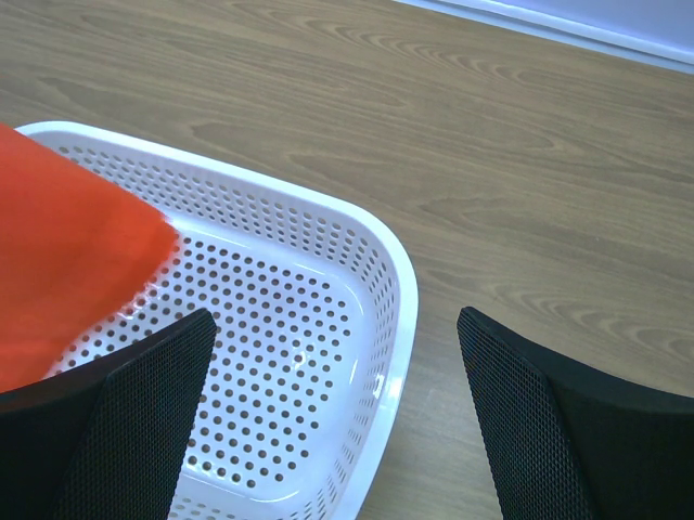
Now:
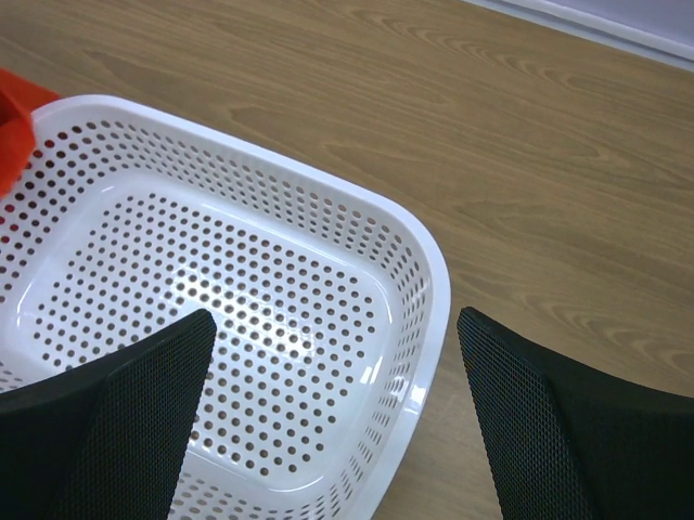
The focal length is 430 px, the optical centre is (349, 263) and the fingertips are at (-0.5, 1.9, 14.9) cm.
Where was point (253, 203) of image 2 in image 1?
[219, 218]
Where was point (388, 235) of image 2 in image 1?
[354, 239]
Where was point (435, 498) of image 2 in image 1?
[421, 493]
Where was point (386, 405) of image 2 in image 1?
[365, 405]
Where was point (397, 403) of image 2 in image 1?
[374, 402]
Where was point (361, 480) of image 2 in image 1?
[344, 482]
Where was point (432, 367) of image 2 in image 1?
[404, 364]
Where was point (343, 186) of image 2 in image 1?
[308, 195]
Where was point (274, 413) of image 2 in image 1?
[257, 424]
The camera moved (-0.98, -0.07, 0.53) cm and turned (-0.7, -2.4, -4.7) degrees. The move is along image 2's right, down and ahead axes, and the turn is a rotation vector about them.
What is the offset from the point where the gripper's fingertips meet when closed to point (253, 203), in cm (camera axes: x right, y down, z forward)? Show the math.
Match in image 1: (219, 218)
Lens distortion: small
Without the rotation = (219, 218) rotated by (0.7, 2.4, 4.7) degrees = (243, 204)
Disparity in x = 243 - 253 = -10 px
Pixels from centre = 243 - 349 = -106 px
Depth = (focal length * move right - pixels from centre * move ahead) / disparity = (430 * (-0.98) - (-106) * 0.53) / (-10) = (-421.4 - (-56.18)) / (-10) = -365.22 / (-10) = 36.5 cm
Right of the camera = (x - centre x) * depth / focal length = (253 - 349) * 36.5 / 430 = -8.1 cm
Down from the camera = (y - centre y) * depth / focal length = (203 - 263) * 36.5 / 430 = -5.1 cm
From the fingertips = (right, down, depth) - fingertips = (-8.1, -5.1, 36.5) - (-0.5, 1.9, 14.9) = (-7.6, -7.0, 21.6) cm
Between the fingers? no
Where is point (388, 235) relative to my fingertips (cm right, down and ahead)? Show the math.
Match in image 1: (354, 239)
Lens distortion: small
Without the rotation = (354, 239) rotated by (0.7, 2.4, 4.7) degrees = (374, 235)
Disparity in x = 374 - 388 = -14 px
Pixels from centre = 374 - 349 = 25 px
Depth = (focal length * move right - pixels from centre * move ahead) / disparity = (430 * (-0.98) - 25 * 0.53) / (-14) = (-421.4 - 13.25) / (-14) = -434.65 / (-14) = 31.0 cm
Right of the camera = (x - centre x) * depth / focal length = (388 - 349) * 31.0 / 430 = 2.8 cm
Down from the camera = (y - centre y) * depth / focal length = (235 - 263) * 31.0 / 430 = -2.0 cm
From the fingertips = (right, down, depth) - fingertips = (2.8, -2.0, 31.0) - (-0.5, 1.9, 14.9) = (3.3, -3.9, 16.1) cm
Between the fingers? no
